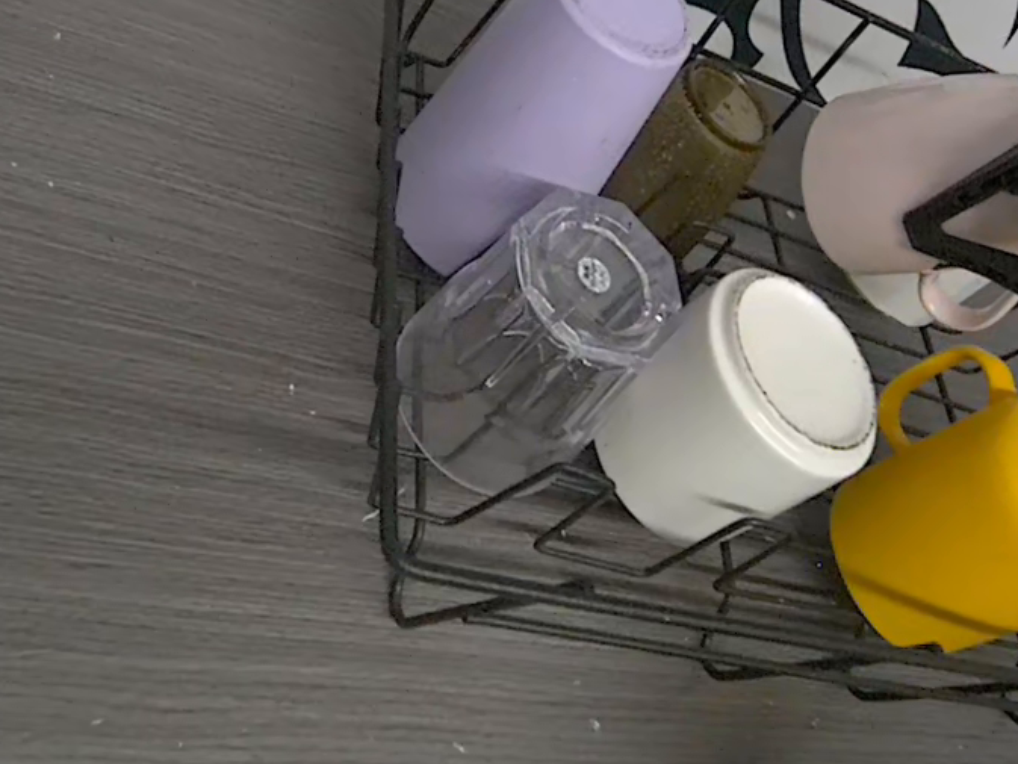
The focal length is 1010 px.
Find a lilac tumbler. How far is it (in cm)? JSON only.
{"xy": [560, 82], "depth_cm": 36.5}
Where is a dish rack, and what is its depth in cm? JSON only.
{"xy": [530, 560], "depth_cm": 41.8}
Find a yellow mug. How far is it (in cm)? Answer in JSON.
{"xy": [983, 536], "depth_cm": 40.6}
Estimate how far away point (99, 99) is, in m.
0.435
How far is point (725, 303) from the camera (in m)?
0.387
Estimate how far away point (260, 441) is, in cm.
38.8
